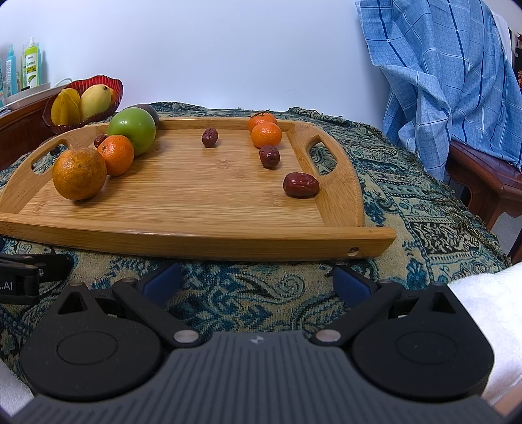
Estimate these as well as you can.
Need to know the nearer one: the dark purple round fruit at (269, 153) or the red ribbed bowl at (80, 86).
The dark purple round fruit

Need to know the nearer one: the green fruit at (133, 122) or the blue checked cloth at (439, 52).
The green fruit

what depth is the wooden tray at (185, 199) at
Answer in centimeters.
19.4 cm

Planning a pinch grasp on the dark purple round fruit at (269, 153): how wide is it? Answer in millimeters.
20 mm

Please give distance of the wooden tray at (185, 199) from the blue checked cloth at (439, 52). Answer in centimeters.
70.1 cm

